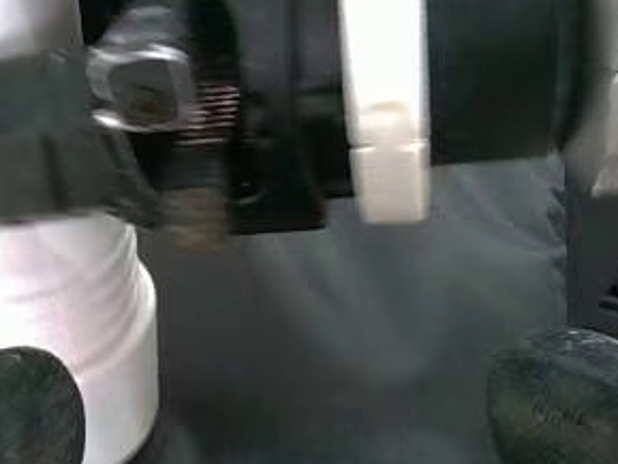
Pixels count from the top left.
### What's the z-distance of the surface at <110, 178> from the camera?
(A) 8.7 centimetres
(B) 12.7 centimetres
(B) 12.7 centimetres

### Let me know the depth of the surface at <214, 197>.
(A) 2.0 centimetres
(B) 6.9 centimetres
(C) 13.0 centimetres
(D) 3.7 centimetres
(C) 13.0 centimetres

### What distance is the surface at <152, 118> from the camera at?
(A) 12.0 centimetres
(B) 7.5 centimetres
(A) 12.0 centimetres

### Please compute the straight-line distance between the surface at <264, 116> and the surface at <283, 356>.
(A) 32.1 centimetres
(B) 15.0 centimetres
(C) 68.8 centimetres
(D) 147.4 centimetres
(B) 15.0 centimetres

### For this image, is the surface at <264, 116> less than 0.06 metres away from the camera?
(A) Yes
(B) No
(B) No

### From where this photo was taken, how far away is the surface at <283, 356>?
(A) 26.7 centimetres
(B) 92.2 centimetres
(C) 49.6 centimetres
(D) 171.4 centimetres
(A) 26.7 centimetres

